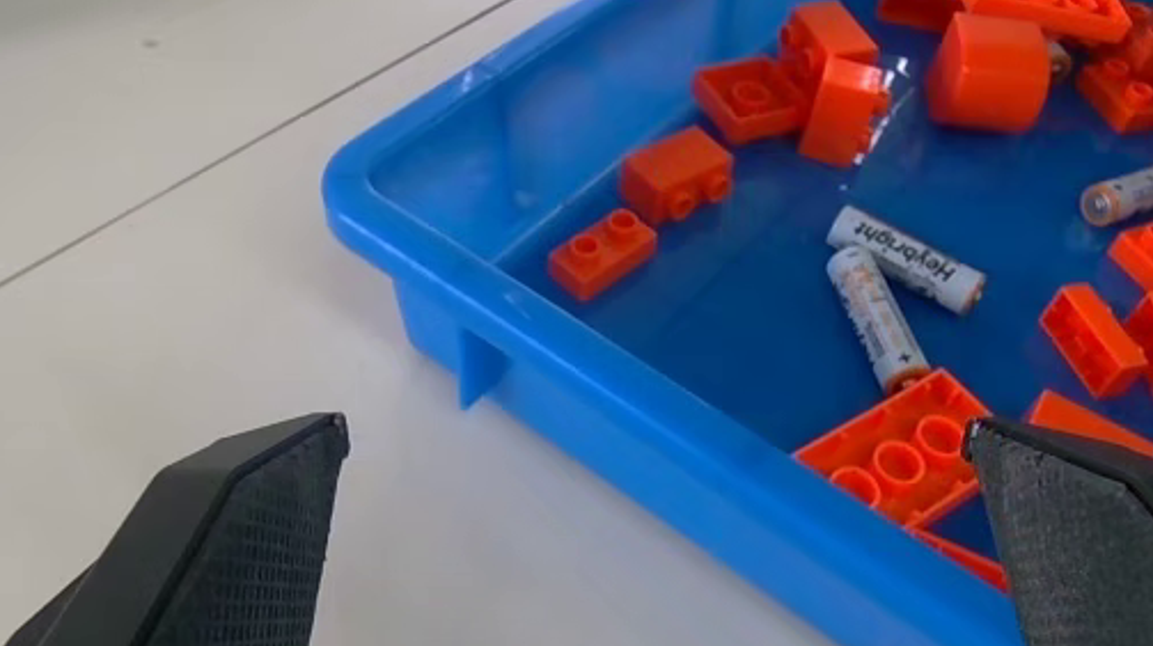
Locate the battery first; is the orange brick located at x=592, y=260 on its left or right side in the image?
left
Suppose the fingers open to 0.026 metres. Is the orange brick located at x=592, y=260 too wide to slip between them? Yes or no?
No.
